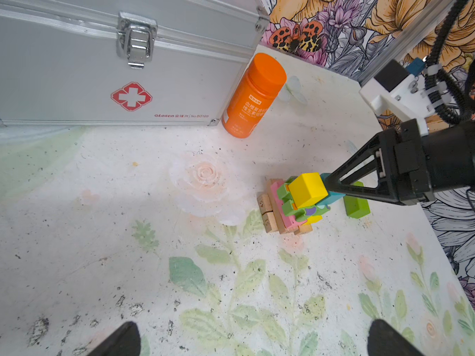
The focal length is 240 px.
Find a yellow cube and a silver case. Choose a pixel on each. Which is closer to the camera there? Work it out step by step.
Yellow cube: pixel (307, 186), depth: about 27.7 cm
Silver case: pixel (37, 67), depth: about 19.6 cm
Compare the depths: 19.6 < 27.7
Closer to the camera: silver case
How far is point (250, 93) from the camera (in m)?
0.316
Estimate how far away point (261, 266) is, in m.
0.309
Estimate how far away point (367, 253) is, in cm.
42.4
